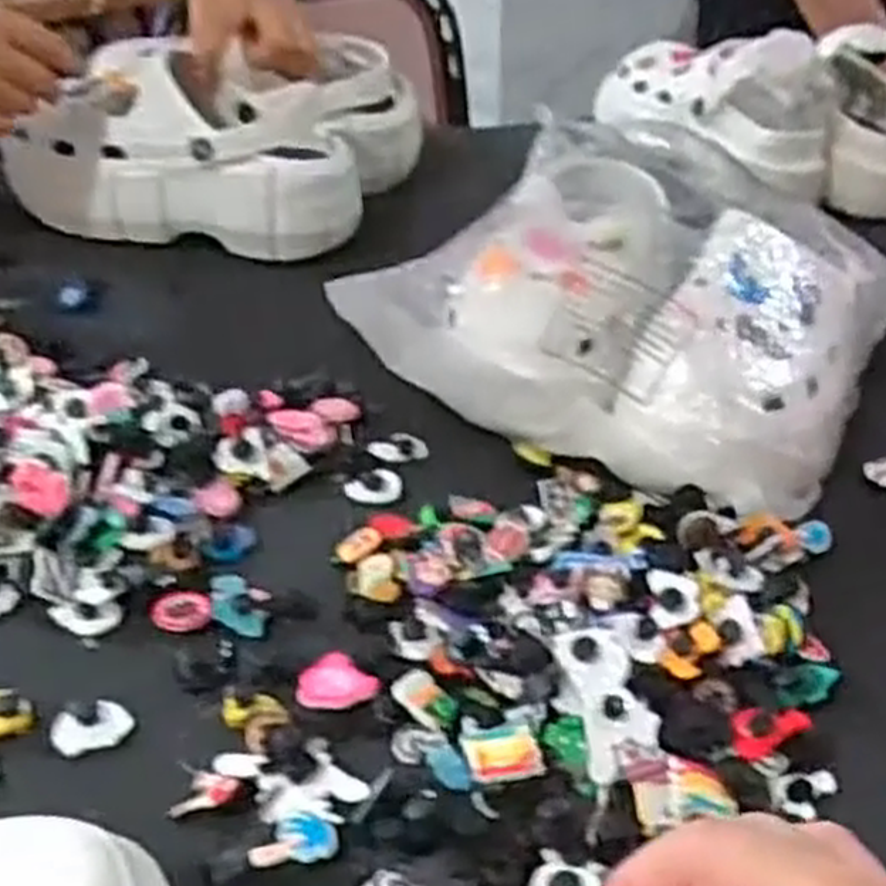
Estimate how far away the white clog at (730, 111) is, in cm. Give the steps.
Edge pixels: (599, 84), (826, 172)
Physical size ~ 21.4 cm
Size in pixels = sqrt((826 - 599)**2 + (172 - 84)**2) = 243 px
Focal length ~ 1120 px
Depth = focal length * physical size / size in pixels = 1120 * 21.4 / 243 = 98.6 cm
